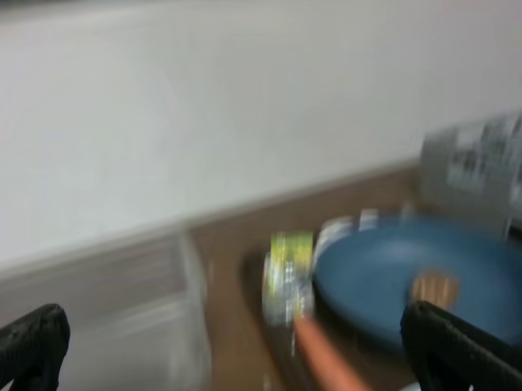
Question: How far ahead of the fingertips, in the direction they point, is the carrot?
Answer: around 135 mm

Question: Move the jaws to point at the carrot: how far each way?
Answer: right 70 mm; down 180 mm

